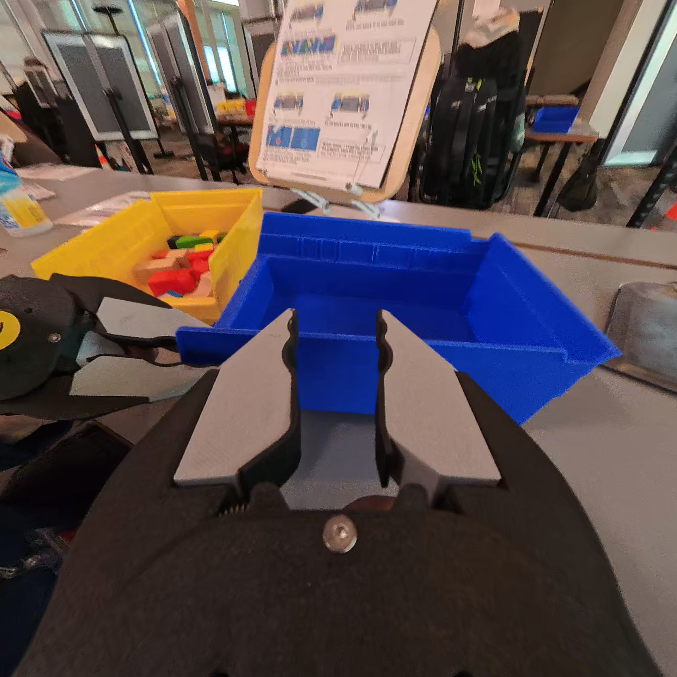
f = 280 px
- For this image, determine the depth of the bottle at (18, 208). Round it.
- 64 cm
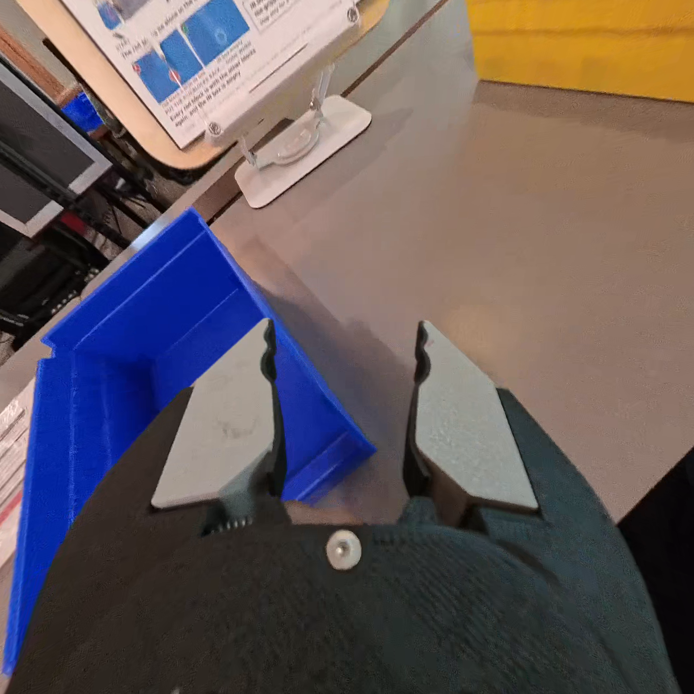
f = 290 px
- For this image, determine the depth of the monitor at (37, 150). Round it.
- 56 cm
